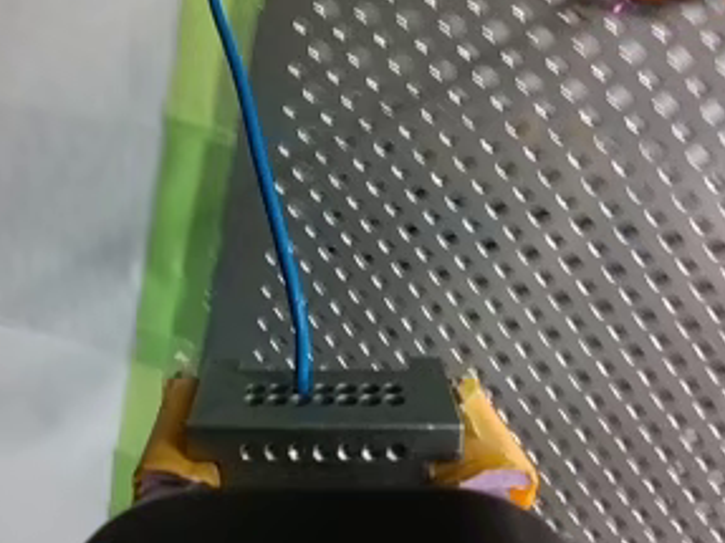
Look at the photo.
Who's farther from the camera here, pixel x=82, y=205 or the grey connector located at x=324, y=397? pixel x=82, y=205
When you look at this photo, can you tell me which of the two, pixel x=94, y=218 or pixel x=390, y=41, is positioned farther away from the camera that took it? pixel x=94, y=218
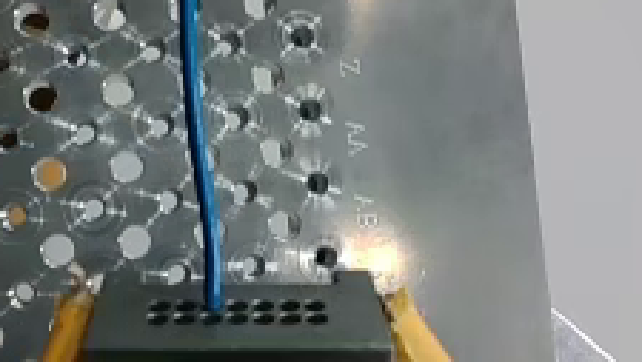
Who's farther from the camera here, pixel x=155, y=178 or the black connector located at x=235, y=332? pixel x=155, y=178
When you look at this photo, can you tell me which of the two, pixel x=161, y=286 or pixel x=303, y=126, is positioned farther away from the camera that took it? pixel x=303, y=126
